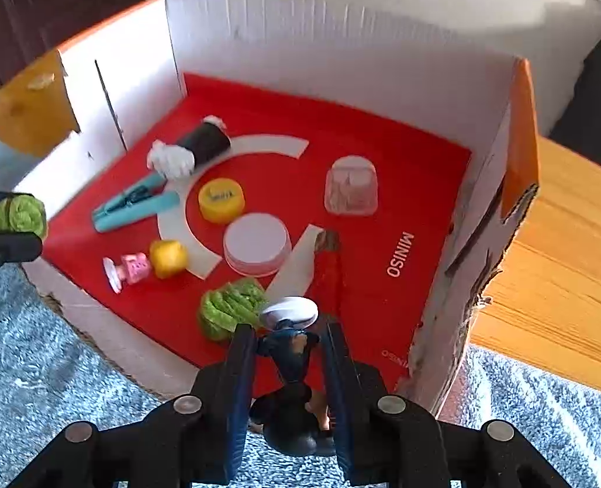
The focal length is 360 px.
**How far is pixel column 203, row 256 from where the picture was taken, in mm? Roughly is fine. Number only.**
214

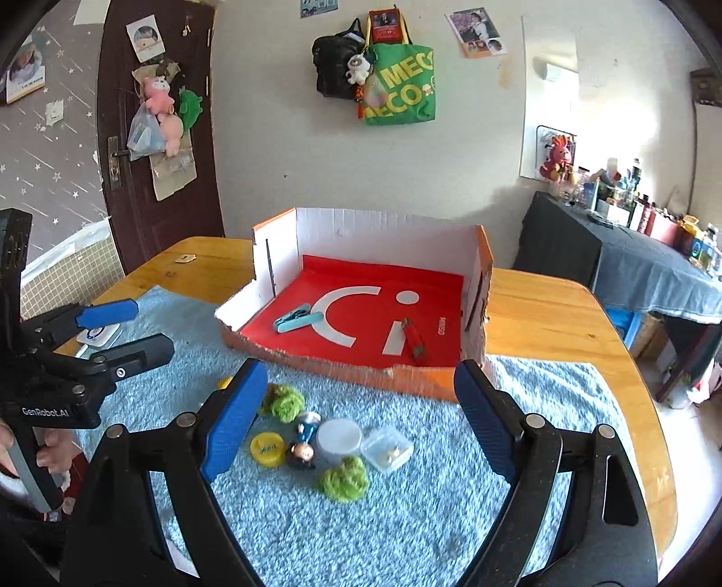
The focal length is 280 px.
**How far is pixel column 365, row 115 from where the picture was taken, in mm? Roughly is fine. Number only.**
1030

